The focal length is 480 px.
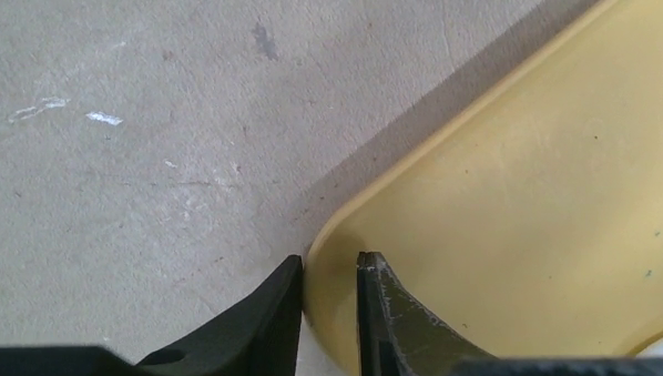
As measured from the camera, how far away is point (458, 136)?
148mm

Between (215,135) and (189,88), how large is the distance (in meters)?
0.016

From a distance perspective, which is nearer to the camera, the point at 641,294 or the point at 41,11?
the point at 41,11

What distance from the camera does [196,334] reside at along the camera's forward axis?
89mm

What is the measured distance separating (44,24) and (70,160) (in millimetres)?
39

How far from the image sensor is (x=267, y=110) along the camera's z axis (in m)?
0.146

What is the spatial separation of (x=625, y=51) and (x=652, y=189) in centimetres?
4.6

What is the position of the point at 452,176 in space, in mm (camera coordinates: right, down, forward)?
(39, -4, 150)

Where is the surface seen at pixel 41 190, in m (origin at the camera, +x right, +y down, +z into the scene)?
(-0.088, 0.001, 0.150)

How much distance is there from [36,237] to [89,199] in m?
0.021

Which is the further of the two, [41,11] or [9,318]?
[9,318]

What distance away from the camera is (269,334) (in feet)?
0.300

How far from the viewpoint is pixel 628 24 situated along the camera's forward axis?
0.461 ft

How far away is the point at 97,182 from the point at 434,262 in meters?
0.109

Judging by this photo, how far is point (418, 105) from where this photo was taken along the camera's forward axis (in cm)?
14.6

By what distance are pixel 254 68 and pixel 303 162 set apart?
0.104 ft

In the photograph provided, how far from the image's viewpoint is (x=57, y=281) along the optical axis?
0.157m

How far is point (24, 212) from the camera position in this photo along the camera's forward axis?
0.498 feet

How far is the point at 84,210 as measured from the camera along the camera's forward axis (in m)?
0.152

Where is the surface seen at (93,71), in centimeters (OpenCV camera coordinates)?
(-6.9, -3.4, 14.3)
